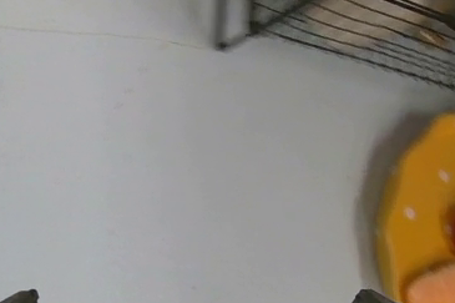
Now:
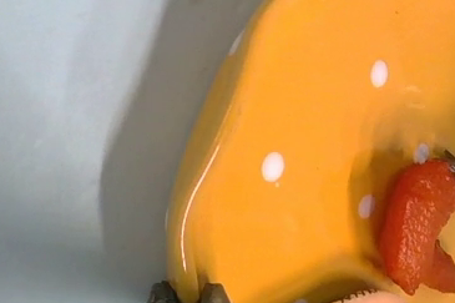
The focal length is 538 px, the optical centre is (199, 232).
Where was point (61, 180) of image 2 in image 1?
[317, 242]
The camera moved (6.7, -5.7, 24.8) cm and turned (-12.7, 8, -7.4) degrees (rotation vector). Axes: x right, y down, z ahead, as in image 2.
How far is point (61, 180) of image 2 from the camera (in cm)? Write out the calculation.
In image 1: (317, 242)
Lens distortion: small
Without the rotation = (317, 242) rotated by (12.7, -8, 7.4) degrees = (247, 133)
Parallax in x = 247 − 61 = 186 px
Pixels from centre = 247 − 199 = 48 px
Depth = (focal length × move right − pixels from centre × move ahead) ÷ parallax = (538 × 6.7 − 48 × 24.8) ÷ 186 = (3604.6 − 1190.4) ÷ 186 = 2414.2 ÷ 186 = 13.0 cm
